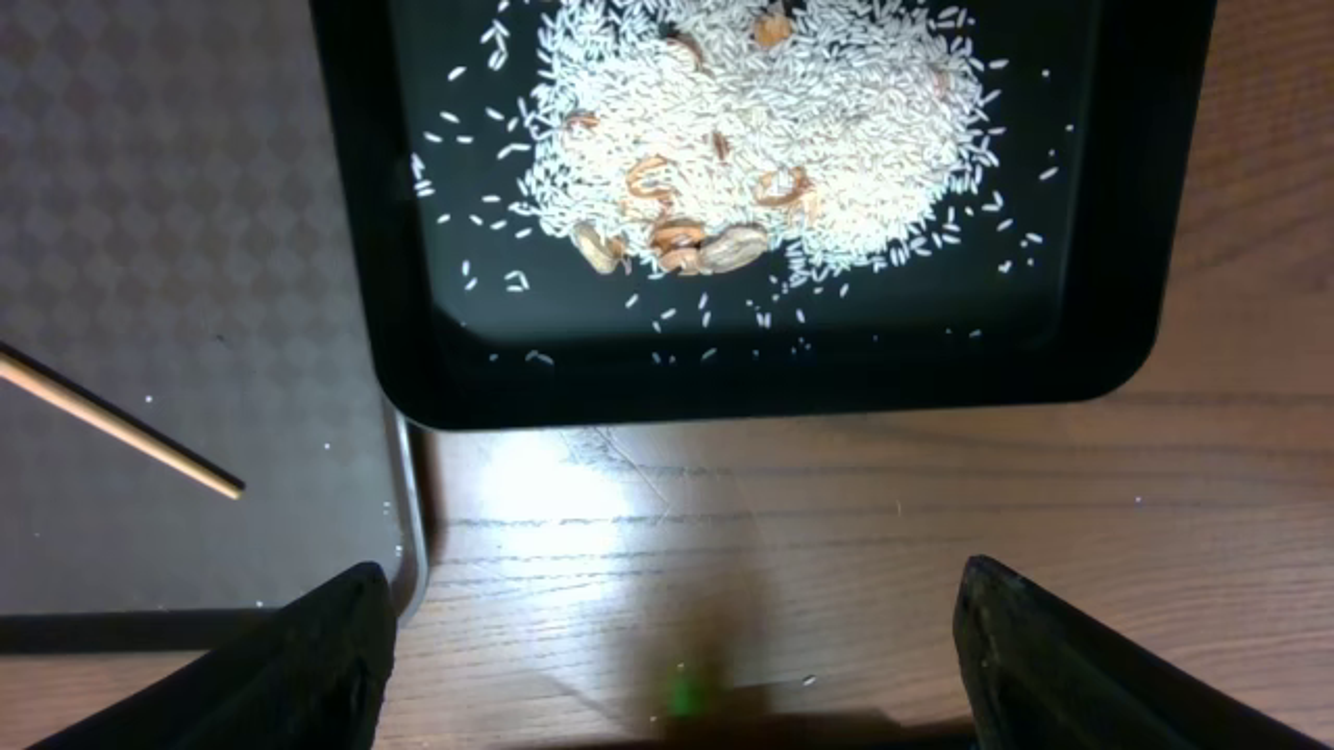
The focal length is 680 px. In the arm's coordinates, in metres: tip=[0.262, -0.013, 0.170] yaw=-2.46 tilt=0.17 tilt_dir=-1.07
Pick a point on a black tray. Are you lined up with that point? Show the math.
Black tray: pixel (951, 334)
Going straight down, the gripper lands at: (649, 340)
Error right in the picture ~ 0.121 m
Error up in the picture ~ 0.003 m
Picture right, in the arm's axes = (cos(yaw), sin(yaw)) = (cos(-2.46), sin(-2.46)) = (-0.777, -0.630)
Picture up, in the arm's axes = (-sin(yaw), cos(yaw)) = (0.630, -0.777)
Move = error right * picture right + error up * picture up = 0.121 * (-0.777, -0.630) + 0.003 * (0.630, -0.777) = (-0.092, -0.079) m
New position = tip + move = (0.262, -0.013) + (-0.092, -0.079) = (0.170, -0.092) m
Length of the move = sqrt((-0.092)**2 + (-0.079)**2) = 0.121 m
Lined up (within 0.02 m)? 0.121 >= 0.02, so no
